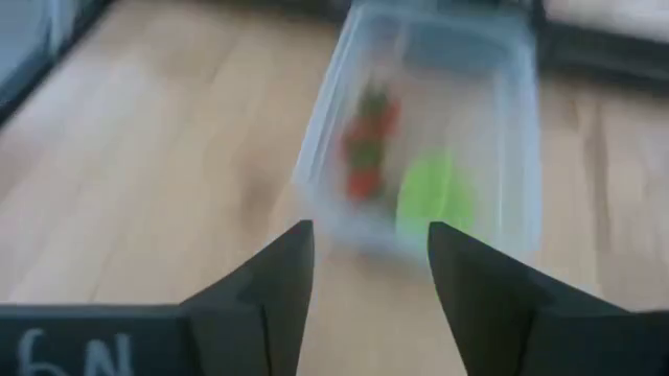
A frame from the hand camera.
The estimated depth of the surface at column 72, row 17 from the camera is 31.5 cm.
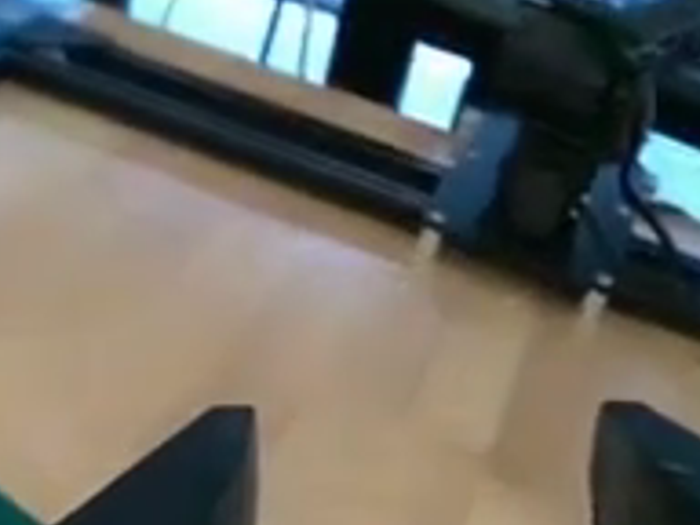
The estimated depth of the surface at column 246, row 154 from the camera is 78.0 cm.
